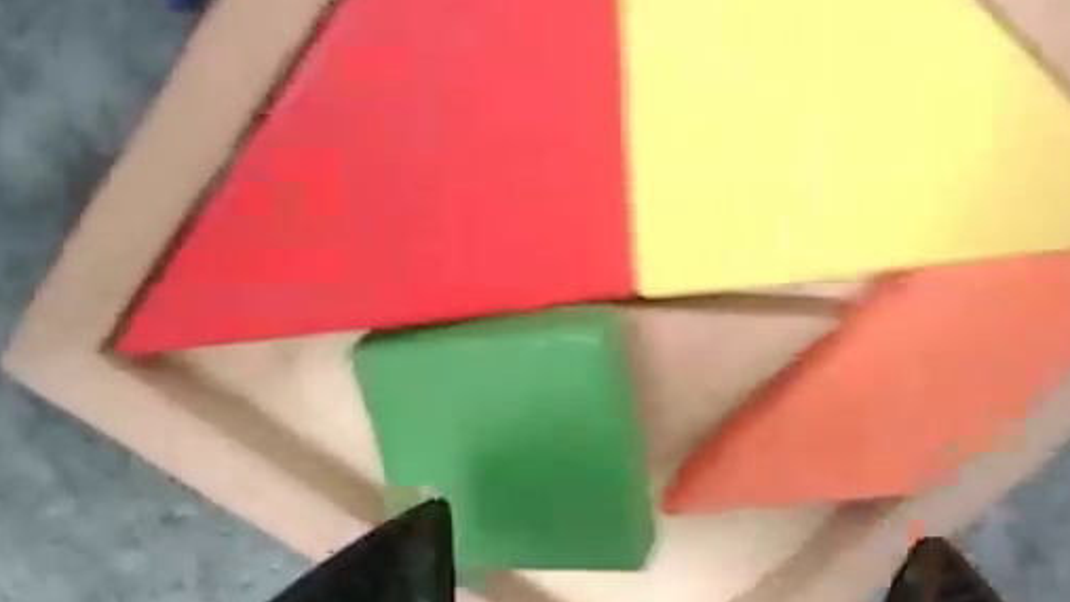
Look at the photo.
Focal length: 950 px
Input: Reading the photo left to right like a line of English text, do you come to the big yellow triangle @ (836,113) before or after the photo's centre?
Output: after
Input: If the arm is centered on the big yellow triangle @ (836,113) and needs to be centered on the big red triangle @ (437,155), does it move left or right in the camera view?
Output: left
